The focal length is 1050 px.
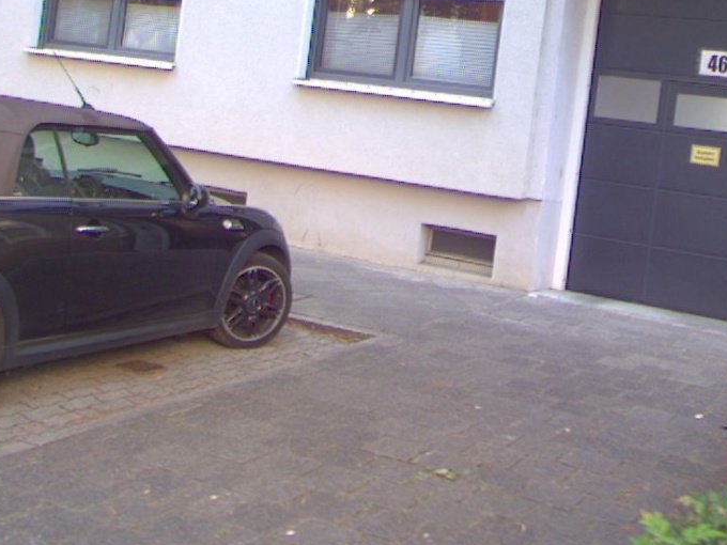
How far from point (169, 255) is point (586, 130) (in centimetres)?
489

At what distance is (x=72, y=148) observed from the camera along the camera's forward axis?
18.3 feet

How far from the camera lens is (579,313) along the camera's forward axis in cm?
874

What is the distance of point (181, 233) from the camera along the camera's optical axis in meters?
6.18

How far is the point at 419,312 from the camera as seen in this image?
836cm

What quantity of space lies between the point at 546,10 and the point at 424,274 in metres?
2.62

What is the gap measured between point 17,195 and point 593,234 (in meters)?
5.84

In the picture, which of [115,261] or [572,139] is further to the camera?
[572,139]

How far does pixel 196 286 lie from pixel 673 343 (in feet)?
12.2

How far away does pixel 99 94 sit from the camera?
1178 centimetres

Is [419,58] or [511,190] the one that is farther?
[419,58]

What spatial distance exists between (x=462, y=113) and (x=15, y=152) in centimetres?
511

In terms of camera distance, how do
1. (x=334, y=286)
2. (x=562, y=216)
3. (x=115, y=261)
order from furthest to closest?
(x=562, y=216)
(x=334, y=286)
(x=115, y=261)

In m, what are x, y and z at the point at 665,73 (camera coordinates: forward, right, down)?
(9.24, 2.75, -1.73)

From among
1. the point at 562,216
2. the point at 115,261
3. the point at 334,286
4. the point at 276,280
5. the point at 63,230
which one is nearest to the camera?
the point at 63,230

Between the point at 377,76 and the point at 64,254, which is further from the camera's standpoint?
the point at 377,76

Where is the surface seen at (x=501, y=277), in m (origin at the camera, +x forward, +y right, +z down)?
(9.56, 1.27, 0.05)

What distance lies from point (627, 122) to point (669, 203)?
0.83 metres

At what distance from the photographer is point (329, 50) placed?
10477 millimetres

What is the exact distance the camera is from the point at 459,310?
8403 millimetres

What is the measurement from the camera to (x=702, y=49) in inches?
356

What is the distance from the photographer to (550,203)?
31.0 ft

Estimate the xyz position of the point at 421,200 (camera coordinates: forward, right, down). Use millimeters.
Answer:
(9960, 565, -657)
